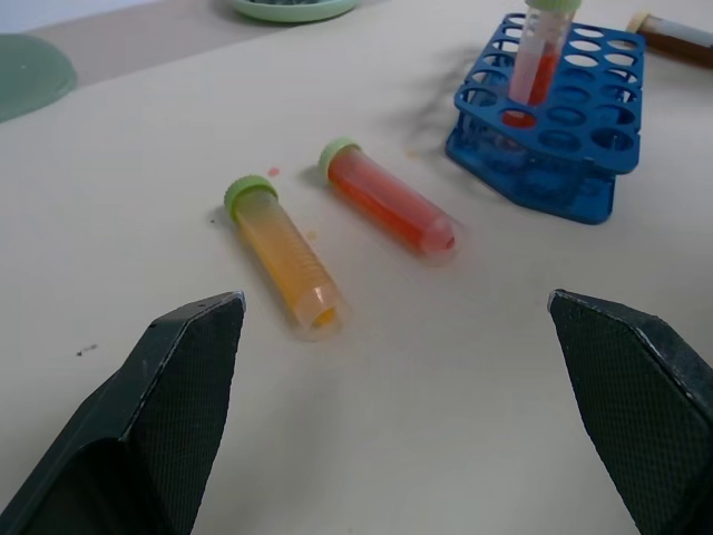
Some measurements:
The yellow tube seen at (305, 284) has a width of one inch.
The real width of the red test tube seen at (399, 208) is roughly one inch.
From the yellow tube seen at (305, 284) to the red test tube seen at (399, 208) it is three inches.
